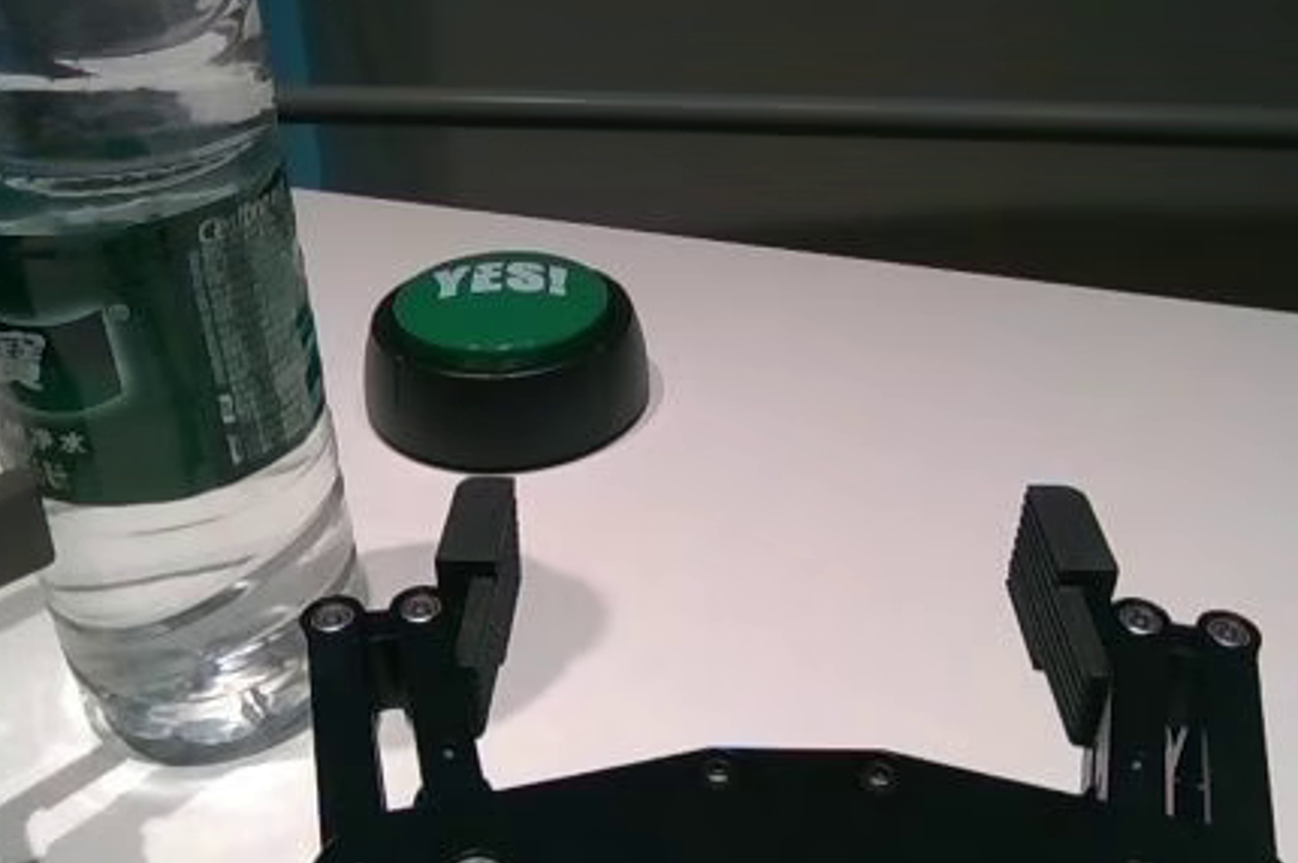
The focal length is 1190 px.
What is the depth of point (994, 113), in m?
0.766
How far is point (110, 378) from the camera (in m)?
0.203
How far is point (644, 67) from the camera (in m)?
0.951
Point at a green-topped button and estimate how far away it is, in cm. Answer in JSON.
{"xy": [505, 354], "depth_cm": 33.3}
